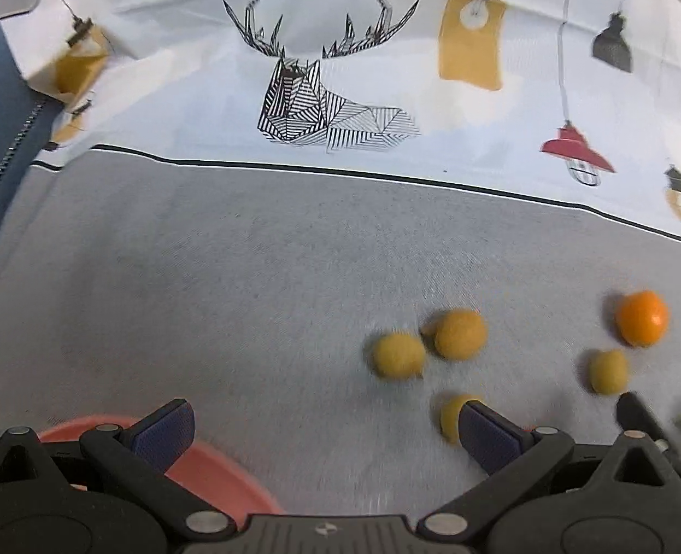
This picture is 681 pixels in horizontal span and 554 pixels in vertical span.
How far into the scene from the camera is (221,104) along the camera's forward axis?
305 millimetres

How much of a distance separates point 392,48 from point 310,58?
77 mm

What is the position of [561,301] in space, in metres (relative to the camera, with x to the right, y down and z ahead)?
(0.145, 0.014, 0.239)

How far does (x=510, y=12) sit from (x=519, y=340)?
1.018 ft

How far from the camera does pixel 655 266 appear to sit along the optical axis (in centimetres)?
25.7

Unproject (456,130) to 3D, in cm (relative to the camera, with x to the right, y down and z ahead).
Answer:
(9.3, -11.9, 30.5)

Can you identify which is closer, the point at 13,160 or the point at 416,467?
the point at 416,467

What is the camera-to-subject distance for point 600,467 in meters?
0.068

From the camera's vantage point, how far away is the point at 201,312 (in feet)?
0.739

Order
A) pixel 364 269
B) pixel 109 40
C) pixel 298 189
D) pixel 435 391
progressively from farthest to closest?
1. pixel 109 40
2. pixel 298 189
3. pixel 364 269
4. pixel 435 391

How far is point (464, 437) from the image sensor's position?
127 millimetres

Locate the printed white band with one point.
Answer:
[340, 76]

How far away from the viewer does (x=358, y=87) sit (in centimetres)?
31.8

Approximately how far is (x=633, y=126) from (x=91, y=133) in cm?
52.1

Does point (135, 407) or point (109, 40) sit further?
point (109, 40)

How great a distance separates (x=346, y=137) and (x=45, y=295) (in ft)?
0.794

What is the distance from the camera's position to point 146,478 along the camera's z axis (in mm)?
67

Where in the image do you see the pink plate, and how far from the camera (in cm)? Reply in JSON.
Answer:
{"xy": [230, 478], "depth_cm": 16.0}

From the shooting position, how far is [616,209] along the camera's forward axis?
281 millimetres
